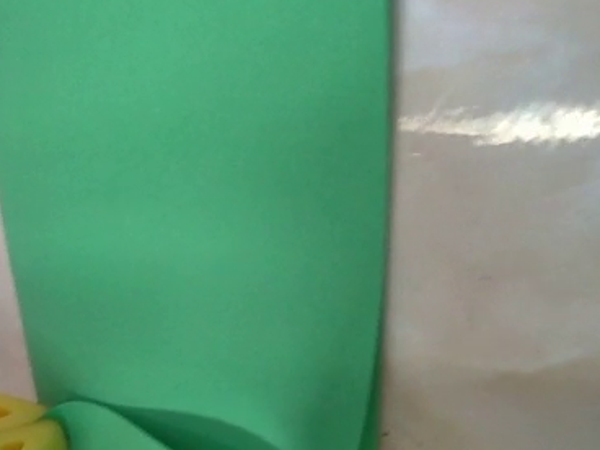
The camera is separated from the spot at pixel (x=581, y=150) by 7.6 cm.
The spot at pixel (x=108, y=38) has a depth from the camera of 11.6 cm.
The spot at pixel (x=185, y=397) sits 12.0 cm from the camera.
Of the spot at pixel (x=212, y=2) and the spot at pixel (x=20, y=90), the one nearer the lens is the spot at pixel (x=212, y=2).
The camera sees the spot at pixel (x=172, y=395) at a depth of 12.2 cm.
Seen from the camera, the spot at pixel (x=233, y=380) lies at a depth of 11.2 cm.
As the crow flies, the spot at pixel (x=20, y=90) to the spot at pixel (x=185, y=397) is 7.5 cm.
